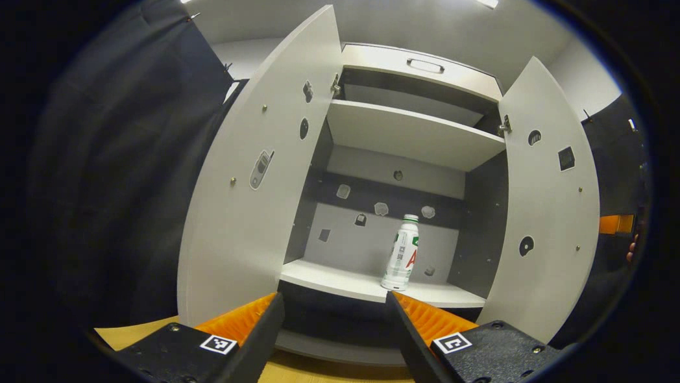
Please tell me the depth of the white bottle near (403,253) as seen from the camera. Answer in a sentence.
Along the camera's viewing axis, the white bottle near (403,253) is 422 mm out.
depth from camera for pixel (451,196)
Answer in a sentence.
In this image, the depth of pixel (451,196) is roughly 639 mm.
Estimate the distance from the camera to pixel (185,165). Tell me briefly.
The scene depth at pixel (185,165) is 708 mm.
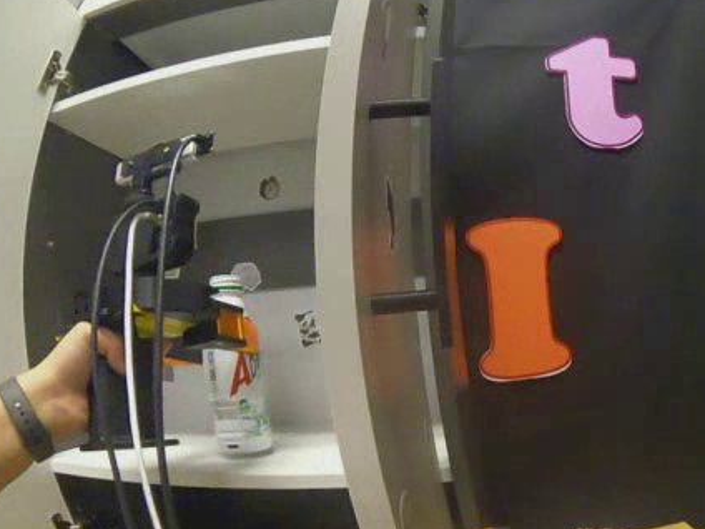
Please tell me the depth of pixel (655,245) as seen from the camera. Tell me briefly.
Along the camera's viewing axis, pixel (655,245) is 788 mm out.
depth from camera for pixel (611,163)
Answer in a sentence.
In this image, the depth of pixel (611,163) is roughly 821 mm.
Estimate the distance from the camera to pixel (567,340). Tell me briefly.
The scene depth at pixel (567,340) is 800 mm.
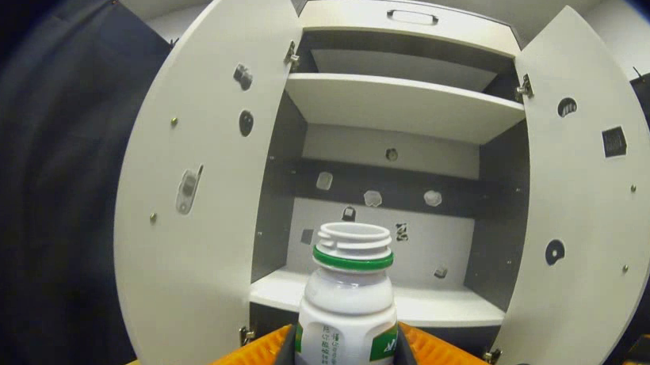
Please tell me the depth of pixel (529,108) as seen from the camera. Tell me briefly.
Along the camera's viewing axis, pixel (529,108) is 335 mm out.
depth from camera for pixel (202,85)
Answer in a sentence.
In this image, the depth of pixel (202,85) is roughly 222 mm.
Estimate the distance from the camera to pixel (240,233). Tell me briefly.
The scene depth at pixel (240,233) is 343 mm.
